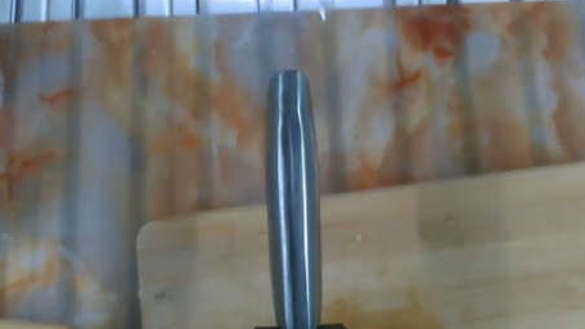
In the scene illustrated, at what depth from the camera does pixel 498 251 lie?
318 millimetres

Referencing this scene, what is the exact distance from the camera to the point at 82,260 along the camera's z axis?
1.128ft

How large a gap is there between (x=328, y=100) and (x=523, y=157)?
12.3cm

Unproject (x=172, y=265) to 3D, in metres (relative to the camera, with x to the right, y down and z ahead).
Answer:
(-0.066, 0.056, 0.323)

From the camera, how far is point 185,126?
0.362m

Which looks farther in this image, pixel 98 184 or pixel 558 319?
pixel 98 184

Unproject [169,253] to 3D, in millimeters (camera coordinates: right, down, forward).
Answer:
(-69, 50, 325)

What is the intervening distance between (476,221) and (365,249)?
64 millimetres

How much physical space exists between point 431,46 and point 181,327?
226 millimetres

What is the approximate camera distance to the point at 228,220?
1.077 ft

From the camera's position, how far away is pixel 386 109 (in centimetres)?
35.9

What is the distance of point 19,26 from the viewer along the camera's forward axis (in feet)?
1.259

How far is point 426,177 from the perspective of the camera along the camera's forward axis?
1.139 ft

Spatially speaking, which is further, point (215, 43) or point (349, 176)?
point (215, 43)

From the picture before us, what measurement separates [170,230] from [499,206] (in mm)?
186

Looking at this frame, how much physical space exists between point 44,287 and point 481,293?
249 millimetres

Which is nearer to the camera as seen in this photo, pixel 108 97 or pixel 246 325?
pixel 246 325

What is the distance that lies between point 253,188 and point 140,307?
0.095 m

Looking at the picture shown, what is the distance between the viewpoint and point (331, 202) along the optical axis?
329 mm

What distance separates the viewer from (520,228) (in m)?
0.320

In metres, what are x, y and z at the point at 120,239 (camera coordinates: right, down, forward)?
(-0.102, 0.045, 0.346)
